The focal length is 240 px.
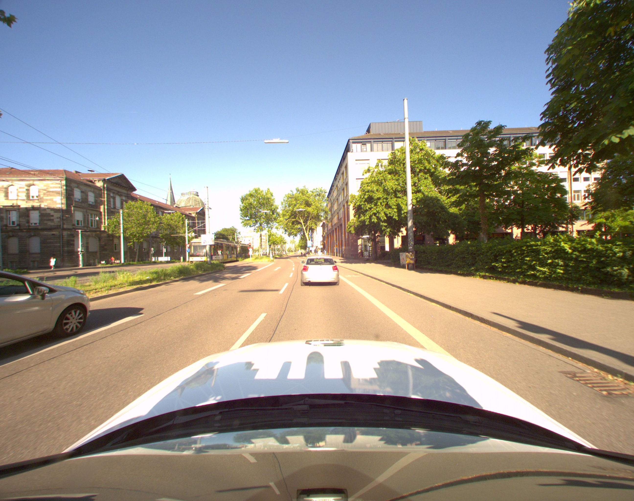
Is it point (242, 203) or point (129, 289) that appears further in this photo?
point (242, 203)

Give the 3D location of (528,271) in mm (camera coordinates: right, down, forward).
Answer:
(7438, 787, 8498)

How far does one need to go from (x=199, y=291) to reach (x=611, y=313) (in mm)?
11921

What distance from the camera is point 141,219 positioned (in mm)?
47533

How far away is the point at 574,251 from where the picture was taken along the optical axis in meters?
7.06

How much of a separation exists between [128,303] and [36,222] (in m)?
54.6

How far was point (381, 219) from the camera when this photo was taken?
18.4 metres

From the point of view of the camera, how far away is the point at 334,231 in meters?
63.8

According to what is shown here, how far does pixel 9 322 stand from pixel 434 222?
20.4 metres

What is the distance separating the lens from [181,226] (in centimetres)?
6044

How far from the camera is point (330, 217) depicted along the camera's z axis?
73444 millimetres

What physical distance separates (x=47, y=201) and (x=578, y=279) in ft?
212

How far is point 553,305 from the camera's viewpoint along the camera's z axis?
5.56m

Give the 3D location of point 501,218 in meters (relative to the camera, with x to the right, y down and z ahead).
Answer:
(17.27, -2.88, 22.82)

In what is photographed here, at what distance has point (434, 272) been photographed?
45.5 feet

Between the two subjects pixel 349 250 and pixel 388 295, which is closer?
pixel 388 295

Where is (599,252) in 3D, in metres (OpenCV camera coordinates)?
(7.66, 0.09, 6.52)

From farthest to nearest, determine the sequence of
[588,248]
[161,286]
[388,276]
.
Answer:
1. [388,276]
2. [161,286]
3. [588,248]

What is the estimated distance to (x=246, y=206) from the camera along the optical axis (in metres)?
40.3

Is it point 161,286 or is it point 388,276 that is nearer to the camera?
point 161,286

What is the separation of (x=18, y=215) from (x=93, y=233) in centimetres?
970

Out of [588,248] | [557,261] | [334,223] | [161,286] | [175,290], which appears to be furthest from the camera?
[334,223]

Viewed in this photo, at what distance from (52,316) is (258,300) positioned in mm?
4395
